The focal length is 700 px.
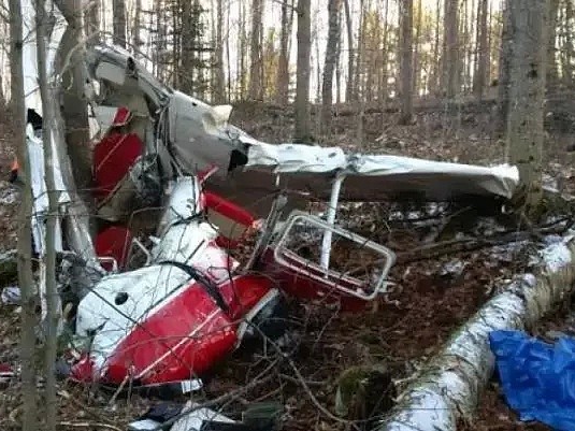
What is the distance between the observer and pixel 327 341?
5.64 metres

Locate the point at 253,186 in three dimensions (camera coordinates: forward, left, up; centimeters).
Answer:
(781, 38, 32)

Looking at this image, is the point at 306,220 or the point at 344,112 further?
the point at 344,112

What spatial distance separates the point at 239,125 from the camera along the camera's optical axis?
19.2 meters

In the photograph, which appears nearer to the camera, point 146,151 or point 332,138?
point 146,151

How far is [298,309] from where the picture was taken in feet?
19.7

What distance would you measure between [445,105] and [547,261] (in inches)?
632

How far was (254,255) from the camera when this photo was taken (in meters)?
5.73

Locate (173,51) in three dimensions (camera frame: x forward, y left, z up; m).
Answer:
(20.19, 3.28, 4.74)

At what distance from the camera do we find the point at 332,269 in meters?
7.13

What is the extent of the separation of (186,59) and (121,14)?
220 centimetres

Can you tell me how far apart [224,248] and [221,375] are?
140 centimetres

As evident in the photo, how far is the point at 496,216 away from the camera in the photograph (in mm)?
7708

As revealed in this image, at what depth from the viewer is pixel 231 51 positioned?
121 feet

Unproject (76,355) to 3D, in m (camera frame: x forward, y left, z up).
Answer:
(4.92, 1.48, -0.98)

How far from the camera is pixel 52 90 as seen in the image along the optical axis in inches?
144

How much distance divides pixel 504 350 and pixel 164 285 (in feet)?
7.91

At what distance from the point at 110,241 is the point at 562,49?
1668cm

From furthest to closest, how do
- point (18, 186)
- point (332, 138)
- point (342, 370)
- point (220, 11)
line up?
point (220, 11), point (332, 138), point (342, 370), point (18, 186)

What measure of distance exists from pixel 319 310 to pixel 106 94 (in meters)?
3.40

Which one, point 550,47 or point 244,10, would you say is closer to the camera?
point 550,47

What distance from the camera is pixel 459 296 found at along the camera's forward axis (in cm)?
624

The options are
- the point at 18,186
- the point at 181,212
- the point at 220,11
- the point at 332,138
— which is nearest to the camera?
the point at 18,186
